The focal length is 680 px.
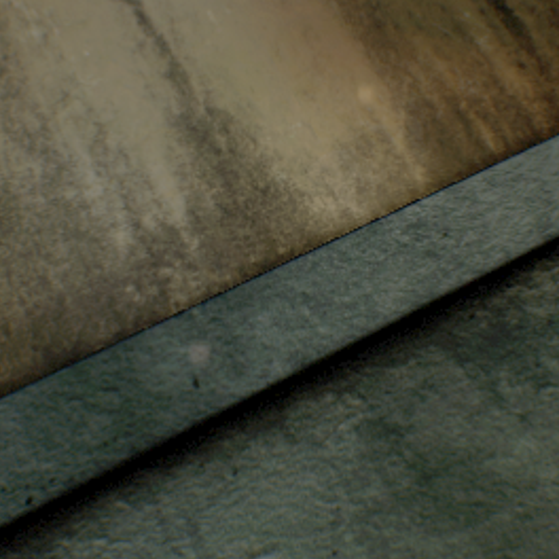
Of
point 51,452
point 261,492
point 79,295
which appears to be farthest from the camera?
point 79,295

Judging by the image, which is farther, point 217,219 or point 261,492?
point 217,219

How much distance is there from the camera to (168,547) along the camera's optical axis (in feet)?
3.83

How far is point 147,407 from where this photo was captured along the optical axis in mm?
1149

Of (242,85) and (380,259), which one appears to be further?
(242,85)

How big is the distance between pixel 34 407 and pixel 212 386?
29 centimetres

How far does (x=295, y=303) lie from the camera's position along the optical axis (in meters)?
1.21

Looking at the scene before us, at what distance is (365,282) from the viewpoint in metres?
1.23

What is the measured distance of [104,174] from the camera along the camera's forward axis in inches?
54.1

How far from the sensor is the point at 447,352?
50.7 inches

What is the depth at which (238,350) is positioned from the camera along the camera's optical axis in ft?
3.89

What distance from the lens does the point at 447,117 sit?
1.47 metres

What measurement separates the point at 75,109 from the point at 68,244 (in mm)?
302

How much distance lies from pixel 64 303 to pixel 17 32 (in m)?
0.63

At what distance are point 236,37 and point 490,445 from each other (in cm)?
100

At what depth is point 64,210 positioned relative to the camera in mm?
1346

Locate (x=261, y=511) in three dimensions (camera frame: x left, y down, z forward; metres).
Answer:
(0.03, 0.38, 1.19)

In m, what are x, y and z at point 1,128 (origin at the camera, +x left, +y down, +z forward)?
(0.57, -0.32, 1.38)

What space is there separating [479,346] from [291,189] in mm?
483

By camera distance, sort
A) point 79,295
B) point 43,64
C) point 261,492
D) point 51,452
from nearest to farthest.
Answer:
point 51,452, point 261,492, point 79,295, point 43,64

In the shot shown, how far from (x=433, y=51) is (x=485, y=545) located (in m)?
1.03

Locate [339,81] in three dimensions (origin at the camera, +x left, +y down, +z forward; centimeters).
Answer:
(-14, -45, 148)

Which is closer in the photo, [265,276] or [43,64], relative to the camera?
[265,276]
